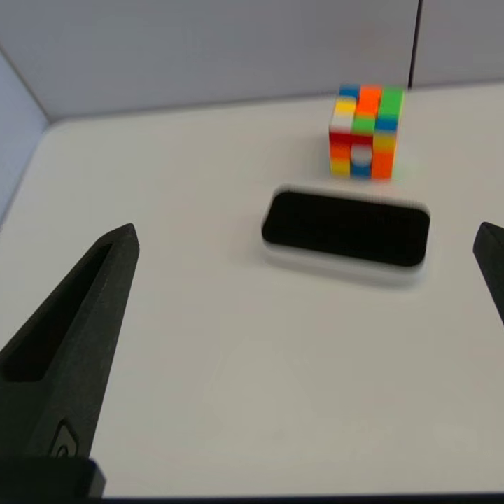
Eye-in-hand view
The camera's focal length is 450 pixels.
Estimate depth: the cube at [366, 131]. Approx. 370 millimeters
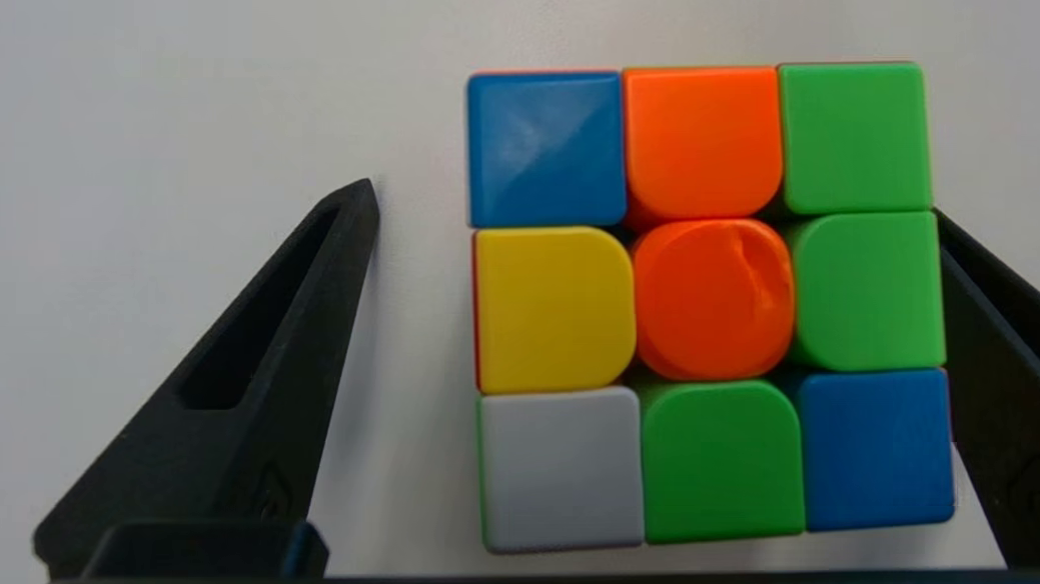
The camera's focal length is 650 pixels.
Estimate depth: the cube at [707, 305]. Approx. 74 millimeters
